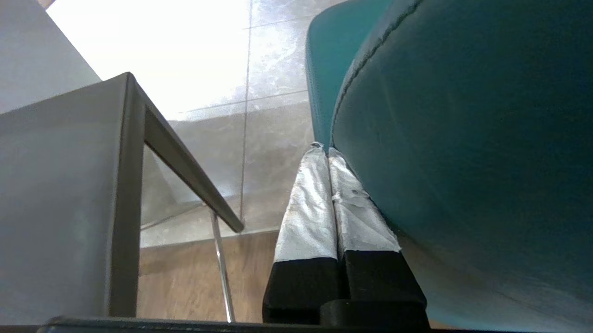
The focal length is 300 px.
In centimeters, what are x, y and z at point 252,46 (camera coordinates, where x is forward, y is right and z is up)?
(142.8, -20.5, 58.9)

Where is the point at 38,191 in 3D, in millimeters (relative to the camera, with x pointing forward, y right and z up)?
(302, -261, -21)

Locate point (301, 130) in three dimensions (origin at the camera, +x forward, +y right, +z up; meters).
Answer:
(1.078, 0.020, 0.143)

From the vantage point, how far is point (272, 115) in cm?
114.4

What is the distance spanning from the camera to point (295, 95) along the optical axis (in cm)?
118.5

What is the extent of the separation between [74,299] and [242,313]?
23.05 inches

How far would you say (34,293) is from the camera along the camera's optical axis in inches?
9.36

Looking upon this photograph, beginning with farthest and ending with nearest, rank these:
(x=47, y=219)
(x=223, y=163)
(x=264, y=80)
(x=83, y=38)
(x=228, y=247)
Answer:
(x=83, y=38)
(x=264, y=80)
(x=223, y=163)
(x=228, y=247)
(x=47, y=219)

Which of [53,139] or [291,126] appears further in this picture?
[291,126]

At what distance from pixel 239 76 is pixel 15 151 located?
1050 mm

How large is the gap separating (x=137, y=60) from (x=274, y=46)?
71.2 cm

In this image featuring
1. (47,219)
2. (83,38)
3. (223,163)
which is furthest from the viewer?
(83,38)

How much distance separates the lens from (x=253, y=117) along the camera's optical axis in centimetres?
115.3

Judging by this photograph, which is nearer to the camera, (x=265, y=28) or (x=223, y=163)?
(x=223, y=163)

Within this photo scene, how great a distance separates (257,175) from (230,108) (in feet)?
1.177

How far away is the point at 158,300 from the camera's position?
0.810 m

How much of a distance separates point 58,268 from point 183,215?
28.13 inches

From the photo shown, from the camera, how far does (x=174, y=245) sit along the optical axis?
895 mm

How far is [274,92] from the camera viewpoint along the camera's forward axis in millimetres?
1214

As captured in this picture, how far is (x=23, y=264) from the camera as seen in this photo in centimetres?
25.3

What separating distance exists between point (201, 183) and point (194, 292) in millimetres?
346

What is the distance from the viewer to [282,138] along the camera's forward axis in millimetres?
1069

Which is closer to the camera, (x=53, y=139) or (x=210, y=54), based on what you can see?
(x=53, y=139)
